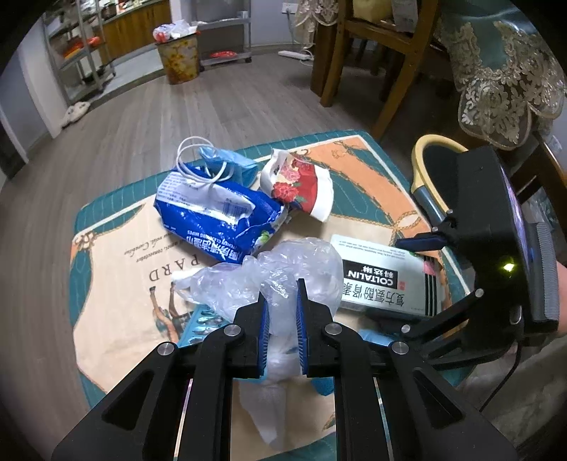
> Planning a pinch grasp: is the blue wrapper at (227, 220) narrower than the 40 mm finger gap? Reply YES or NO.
NO.
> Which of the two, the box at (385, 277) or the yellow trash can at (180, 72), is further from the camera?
yellow trash can
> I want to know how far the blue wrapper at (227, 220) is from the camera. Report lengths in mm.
205
